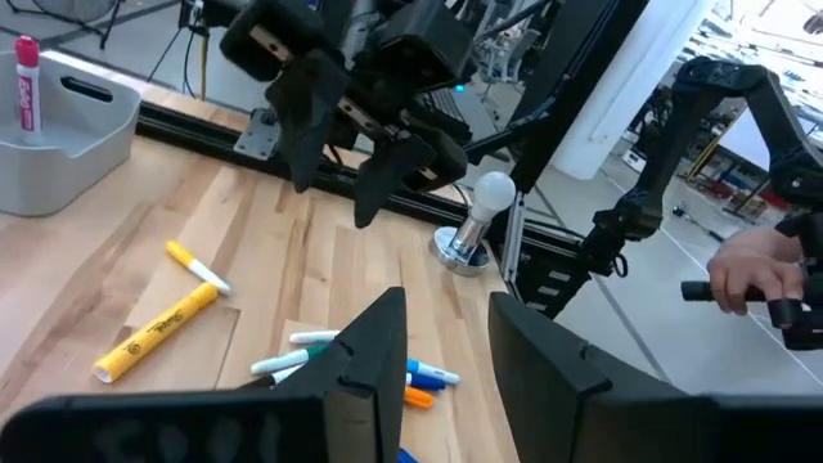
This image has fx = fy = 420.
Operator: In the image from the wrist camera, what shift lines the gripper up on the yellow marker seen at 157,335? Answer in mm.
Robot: Left by 224mm; down by 139mm
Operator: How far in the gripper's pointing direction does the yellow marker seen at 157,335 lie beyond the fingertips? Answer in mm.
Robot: 196mm
